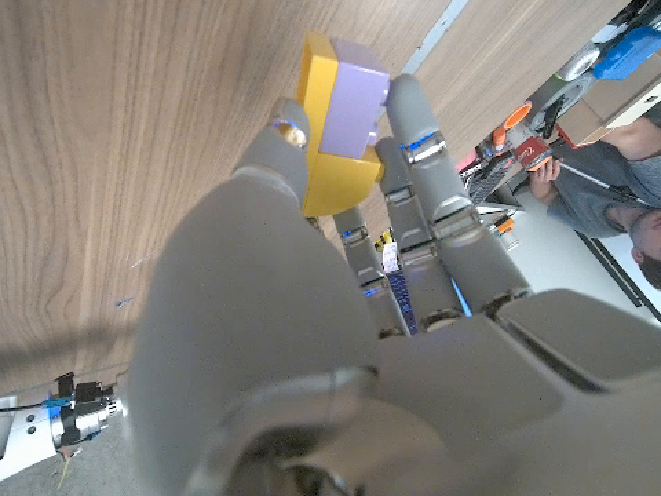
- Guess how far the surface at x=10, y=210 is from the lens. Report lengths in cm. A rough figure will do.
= 23
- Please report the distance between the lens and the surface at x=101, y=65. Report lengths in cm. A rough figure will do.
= 19
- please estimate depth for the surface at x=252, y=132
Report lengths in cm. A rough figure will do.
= 29
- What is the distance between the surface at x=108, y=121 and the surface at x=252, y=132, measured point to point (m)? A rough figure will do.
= 0.11
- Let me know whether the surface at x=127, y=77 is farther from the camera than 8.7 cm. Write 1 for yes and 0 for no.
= 1
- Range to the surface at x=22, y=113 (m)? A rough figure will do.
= 0.19
